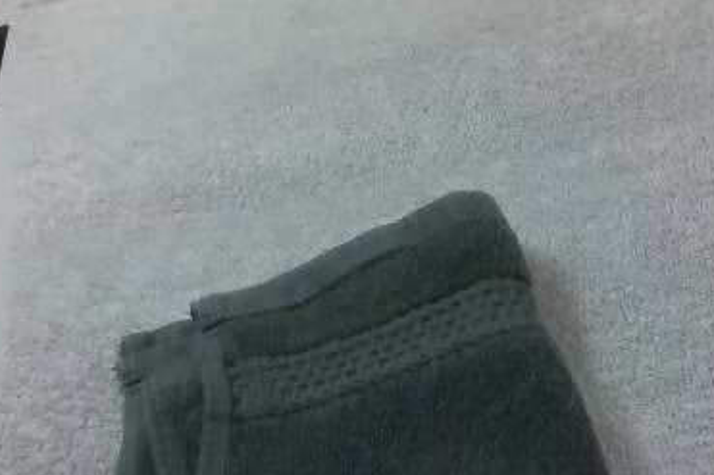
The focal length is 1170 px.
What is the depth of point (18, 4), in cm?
59.4
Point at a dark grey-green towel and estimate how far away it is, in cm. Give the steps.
Position in the image: (364, 425)
Edges: (120, 462), (563, 365)
Size in pixels = sqrt((563 - 120)^2 + (462 - 365)^2) = 453 px
Real size ≈ 13.4 cm
Depth = focal length * real size / size in pixels = 1170 * 13.4 / 453 = 34.6 cm
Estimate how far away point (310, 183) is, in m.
0.46
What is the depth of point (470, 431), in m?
0.34
